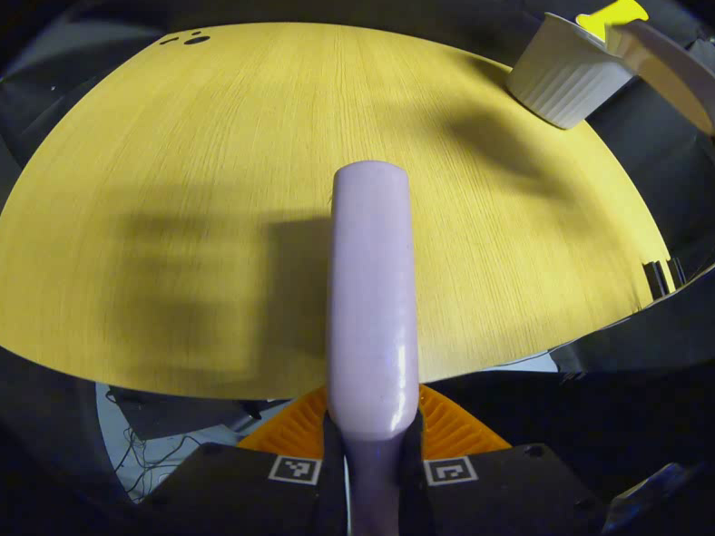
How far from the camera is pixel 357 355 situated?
4.12 inches

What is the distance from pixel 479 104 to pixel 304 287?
396mm

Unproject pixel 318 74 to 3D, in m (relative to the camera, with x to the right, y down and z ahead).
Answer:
(-0.052, -0.277, 0.289)

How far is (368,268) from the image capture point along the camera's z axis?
11.5cm

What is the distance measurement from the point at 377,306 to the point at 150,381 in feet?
0.545

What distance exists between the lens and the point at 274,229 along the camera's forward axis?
20.4 centimetres

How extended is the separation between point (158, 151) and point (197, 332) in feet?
0.629

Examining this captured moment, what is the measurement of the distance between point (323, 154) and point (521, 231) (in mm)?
210

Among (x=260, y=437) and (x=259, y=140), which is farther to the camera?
(x=259, y=140)

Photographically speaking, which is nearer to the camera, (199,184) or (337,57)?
(199,184)

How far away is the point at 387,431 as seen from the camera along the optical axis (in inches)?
3.74

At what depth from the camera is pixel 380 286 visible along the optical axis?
11.3cm

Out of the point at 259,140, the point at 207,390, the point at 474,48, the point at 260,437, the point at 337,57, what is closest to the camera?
the point at 260,437

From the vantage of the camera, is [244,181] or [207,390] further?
[244,181]

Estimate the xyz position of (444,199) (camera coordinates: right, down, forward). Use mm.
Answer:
(79, -71, 248)

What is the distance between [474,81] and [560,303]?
17.35 inches

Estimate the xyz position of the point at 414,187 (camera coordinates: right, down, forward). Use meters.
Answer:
(0.050, -0.082, 0.246)

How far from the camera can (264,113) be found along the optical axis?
0.243 meters

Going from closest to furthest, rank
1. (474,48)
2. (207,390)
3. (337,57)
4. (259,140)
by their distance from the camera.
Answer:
(207,390) → (259,140) → (337,57) → (474,48)

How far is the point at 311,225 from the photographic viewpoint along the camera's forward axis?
21.1 centimetres

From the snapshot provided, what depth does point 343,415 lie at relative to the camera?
0.324 feet

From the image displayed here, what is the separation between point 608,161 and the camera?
416 millimetres

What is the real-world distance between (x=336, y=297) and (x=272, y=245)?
0.105 metres
